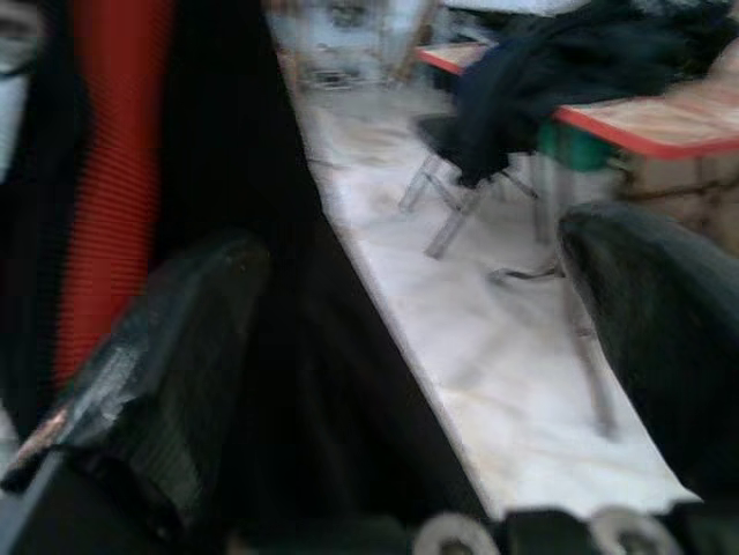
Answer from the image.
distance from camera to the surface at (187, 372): 67mm
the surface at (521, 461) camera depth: 986mm
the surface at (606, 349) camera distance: 88mm
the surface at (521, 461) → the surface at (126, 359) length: 1061mm
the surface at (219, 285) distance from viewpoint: 78mm
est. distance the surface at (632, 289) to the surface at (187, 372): 71mm
